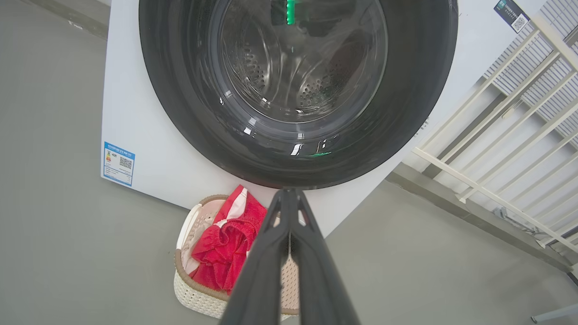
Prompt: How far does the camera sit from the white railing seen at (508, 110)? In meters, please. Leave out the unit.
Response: 1.435

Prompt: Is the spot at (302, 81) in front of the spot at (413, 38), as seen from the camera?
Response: No.

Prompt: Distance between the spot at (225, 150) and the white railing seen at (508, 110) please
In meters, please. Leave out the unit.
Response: 1.811

